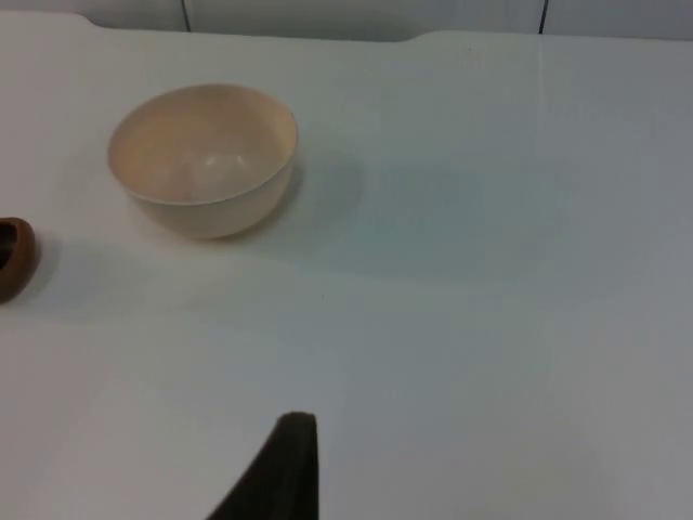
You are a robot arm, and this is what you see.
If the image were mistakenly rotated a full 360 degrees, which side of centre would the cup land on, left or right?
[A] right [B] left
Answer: [B] left
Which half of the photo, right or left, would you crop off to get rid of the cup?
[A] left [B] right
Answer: [A] left
